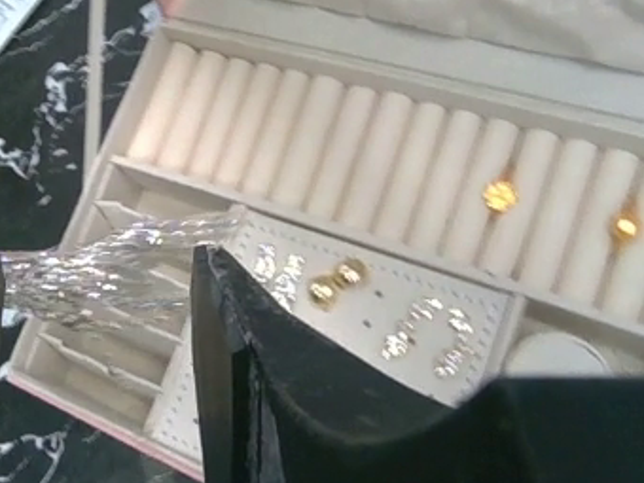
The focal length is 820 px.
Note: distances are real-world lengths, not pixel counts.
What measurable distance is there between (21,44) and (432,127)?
10.38 inches

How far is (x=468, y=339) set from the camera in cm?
30.5

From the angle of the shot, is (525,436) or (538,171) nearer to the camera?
(525,436)

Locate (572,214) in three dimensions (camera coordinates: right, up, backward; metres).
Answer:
(0.085, 0.010, -0.316)

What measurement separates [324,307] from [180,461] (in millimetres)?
77

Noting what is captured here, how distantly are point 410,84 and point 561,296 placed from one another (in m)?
0.093

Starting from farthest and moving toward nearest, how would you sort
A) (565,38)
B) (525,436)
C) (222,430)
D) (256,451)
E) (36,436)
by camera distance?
(36,436)
(565,38)
(222,430)
(256,451)
(525,436)

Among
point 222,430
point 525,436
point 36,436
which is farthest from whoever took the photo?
point 36,436

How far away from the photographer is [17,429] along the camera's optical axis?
406 mm

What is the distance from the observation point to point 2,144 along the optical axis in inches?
17.61

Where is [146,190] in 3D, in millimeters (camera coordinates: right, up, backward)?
(-77, 22, -356)

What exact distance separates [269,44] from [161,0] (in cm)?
5.2

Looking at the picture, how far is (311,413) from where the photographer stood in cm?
7.5

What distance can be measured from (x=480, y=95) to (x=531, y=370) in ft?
0.324

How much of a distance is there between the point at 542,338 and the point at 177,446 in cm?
13.2

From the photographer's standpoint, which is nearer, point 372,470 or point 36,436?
point 372,470

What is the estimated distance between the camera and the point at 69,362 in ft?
1.080

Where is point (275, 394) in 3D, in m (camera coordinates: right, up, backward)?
(-0.005, -0.015, -0.084)

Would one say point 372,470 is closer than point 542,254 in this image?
Yes

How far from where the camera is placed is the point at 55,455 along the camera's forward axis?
0.399 m

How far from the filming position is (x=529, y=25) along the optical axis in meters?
0.300

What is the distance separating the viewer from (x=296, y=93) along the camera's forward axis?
1.136 feet

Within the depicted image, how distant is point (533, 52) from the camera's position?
0.319 m
